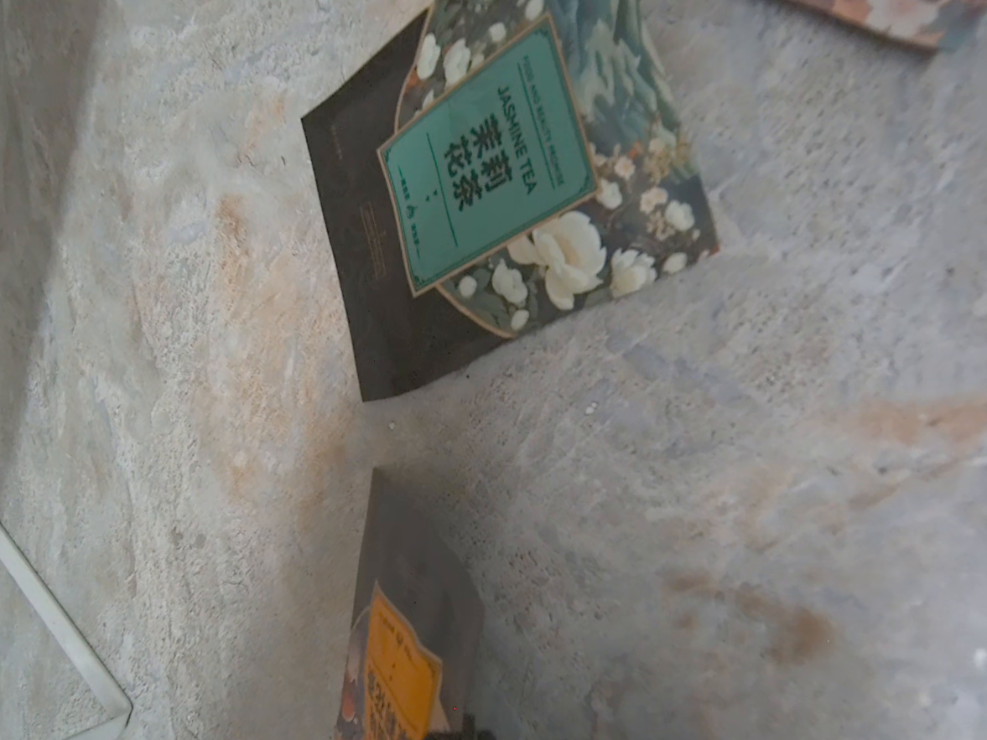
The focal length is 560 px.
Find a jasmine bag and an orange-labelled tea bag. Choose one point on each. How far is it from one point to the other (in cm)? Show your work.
Jasmine bag: at (491, 166), depth ≈ 12.7 cm
Orange-labelled tea bag: at (392, 688), depth ≈ 13.8 cm
Gap in the image plane ≈ 11.7 cm
Depth gap = 13.8 - 12.7 = 1.1 cm
Straight-line distance = √(gap in the image plane² + depth gap²) = √(11.7² + 1.1²) = 11.8 cm
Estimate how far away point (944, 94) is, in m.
0.09
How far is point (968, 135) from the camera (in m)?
0.09
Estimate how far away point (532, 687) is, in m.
0.13
